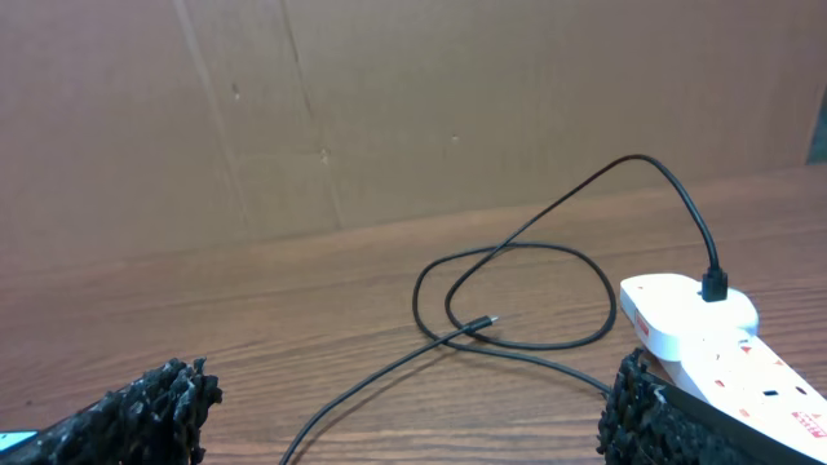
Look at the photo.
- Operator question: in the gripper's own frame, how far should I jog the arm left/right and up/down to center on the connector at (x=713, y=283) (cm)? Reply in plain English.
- In the gripper's own frame, pointing the fingers straight at the connector at (x=713, y=283) calls for a shift of 20 cm right and 7 cm down.
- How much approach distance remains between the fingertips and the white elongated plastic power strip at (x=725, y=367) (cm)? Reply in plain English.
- Depth-wise, along the approach, the white elongated plastic power strip at (x=725, y=367) lies in front of the fingers by 13 cm.
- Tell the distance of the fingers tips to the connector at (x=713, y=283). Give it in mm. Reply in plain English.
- Measured at the fingertips, my distance to the connector at (x=713, y=283) is 266 mm.
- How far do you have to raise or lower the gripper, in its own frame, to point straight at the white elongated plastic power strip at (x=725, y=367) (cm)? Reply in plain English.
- For the arm to point straight at the white elongated plastic power strip at (x=725, y=367), its up/down shift in gripper coordinates is 12 cm down.
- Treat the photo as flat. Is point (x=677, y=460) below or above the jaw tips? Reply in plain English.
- In the photo, point (x=677, y=460) is below the jaw tips.
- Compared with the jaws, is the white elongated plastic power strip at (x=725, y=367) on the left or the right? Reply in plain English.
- To line up with the white elongated plastic power strip at (x=725, y=367), the gripper must shift right.
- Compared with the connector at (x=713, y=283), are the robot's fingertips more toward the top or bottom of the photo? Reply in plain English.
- The robot's fingertips are nearer the bottom of the photo than the connector at (x=713, y=283).
